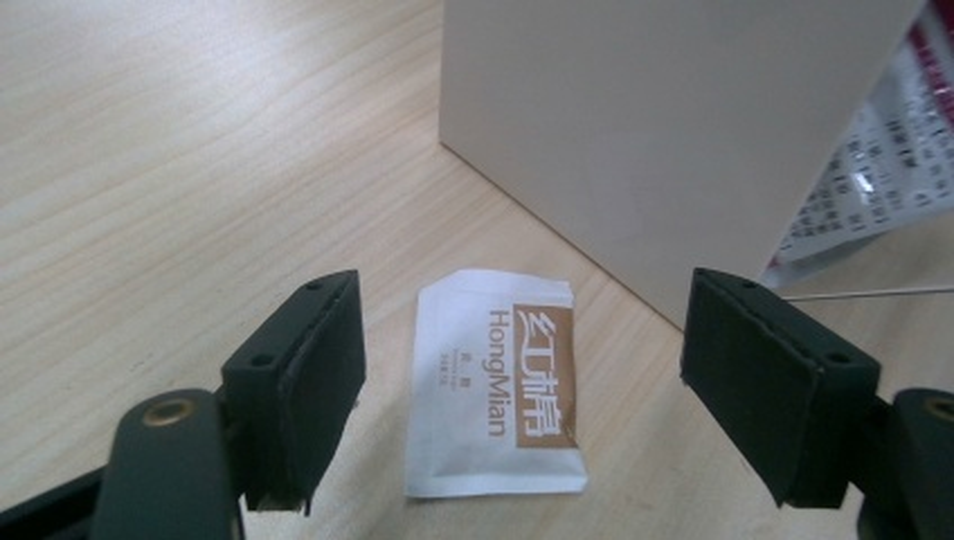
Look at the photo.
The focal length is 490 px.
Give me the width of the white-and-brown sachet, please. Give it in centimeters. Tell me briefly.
The width of the white-and-brown sachet is 4.9 centimeters.
